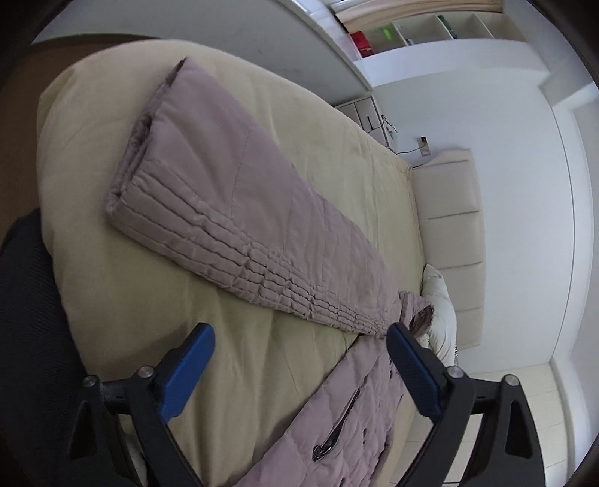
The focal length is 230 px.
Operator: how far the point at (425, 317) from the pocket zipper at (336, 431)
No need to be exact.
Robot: roughly 66 centimetres
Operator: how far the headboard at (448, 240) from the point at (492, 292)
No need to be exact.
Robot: roughly 73 centimetres
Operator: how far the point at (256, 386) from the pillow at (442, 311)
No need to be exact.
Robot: roughly 137 centimetres
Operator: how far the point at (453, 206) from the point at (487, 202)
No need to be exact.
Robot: roughly 37 centimetres
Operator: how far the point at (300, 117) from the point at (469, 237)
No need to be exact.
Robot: roughly 191 centimetres
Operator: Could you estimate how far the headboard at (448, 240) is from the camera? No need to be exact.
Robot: roughly 160 centimetres
